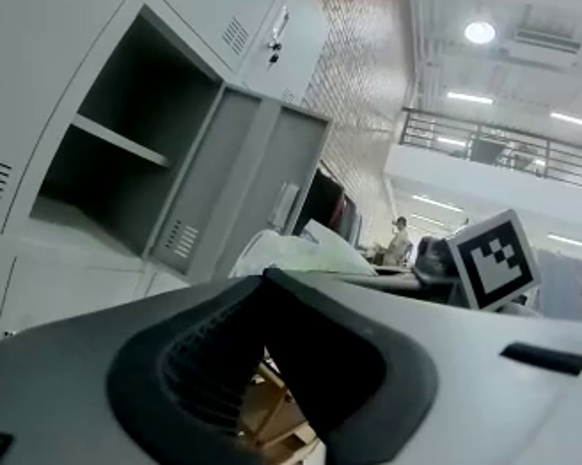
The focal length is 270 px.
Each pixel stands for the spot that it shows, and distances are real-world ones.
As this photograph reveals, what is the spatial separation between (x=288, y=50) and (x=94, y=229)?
0.69 metres

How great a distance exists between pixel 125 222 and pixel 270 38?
591 mm

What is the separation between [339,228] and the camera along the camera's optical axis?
1405 mm

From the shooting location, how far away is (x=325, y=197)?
138.6 cm

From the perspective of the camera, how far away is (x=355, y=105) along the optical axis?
238.8cm

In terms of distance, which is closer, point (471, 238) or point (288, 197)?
point (471, 238)

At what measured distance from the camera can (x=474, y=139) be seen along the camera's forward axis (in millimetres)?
4173

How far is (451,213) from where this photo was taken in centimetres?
481.6

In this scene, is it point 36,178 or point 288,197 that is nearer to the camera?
point 36,178

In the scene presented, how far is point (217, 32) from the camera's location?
425 millimetres

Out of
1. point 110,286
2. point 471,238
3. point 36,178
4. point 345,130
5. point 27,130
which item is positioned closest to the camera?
point 471,238

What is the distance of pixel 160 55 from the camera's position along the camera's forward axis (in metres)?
0.46

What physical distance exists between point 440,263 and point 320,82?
5.783 ft

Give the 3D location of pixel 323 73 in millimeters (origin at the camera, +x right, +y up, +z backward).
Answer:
(254, 1084, -1633)

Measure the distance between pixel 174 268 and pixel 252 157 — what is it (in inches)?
11.03

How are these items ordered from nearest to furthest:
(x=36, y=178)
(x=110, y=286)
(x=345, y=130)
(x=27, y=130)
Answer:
(x=27, y=130) → (x=36, y=178) → (x=110, y=286) → (x=345, y=130)

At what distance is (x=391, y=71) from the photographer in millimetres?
3186

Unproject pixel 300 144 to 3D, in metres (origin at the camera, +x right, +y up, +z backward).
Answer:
(0.022, 0.176, -0.524)

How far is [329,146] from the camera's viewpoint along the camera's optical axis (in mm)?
2147

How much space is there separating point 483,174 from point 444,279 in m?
4.93

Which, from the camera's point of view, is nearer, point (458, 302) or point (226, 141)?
point (458, 302)

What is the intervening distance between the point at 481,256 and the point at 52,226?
24.62 inches

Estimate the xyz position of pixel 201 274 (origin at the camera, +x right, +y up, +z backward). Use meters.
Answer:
(-0.174, -0.087, -0.528)
